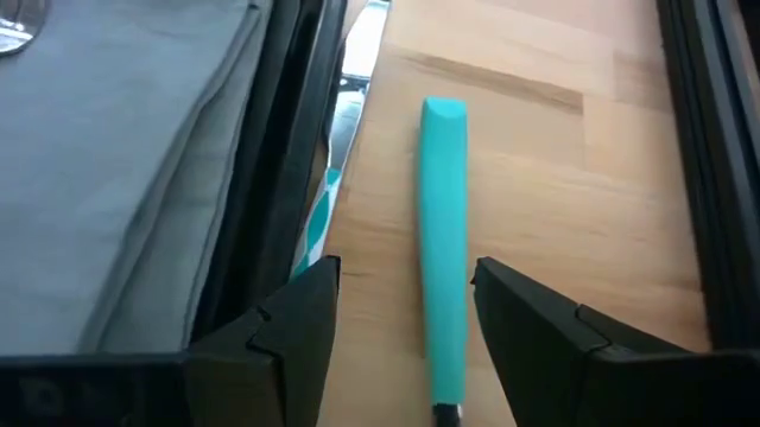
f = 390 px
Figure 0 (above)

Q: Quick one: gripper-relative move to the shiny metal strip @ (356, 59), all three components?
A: Left by 20 mm / up by 59 mm / forward by 88 mm.
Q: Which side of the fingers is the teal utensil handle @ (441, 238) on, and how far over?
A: Right by 12 mm.
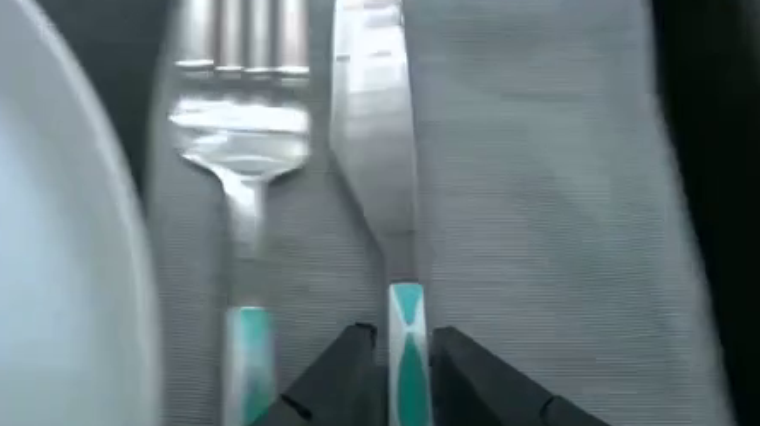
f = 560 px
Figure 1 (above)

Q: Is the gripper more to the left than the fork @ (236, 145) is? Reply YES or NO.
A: NO.
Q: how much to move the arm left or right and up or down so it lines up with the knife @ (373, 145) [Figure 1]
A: Left by 8 mm / up by 37 mm.
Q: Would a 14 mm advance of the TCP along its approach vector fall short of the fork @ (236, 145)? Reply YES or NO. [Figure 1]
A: YES.
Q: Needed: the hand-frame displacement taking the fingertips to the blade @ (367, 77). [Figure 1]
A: Left by 9 mm / up by 51 mm / forward by 36 mm.
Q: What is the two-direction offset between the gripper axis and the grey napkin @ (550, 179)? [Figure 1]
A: Right by 35 mm / up by 28 mm.
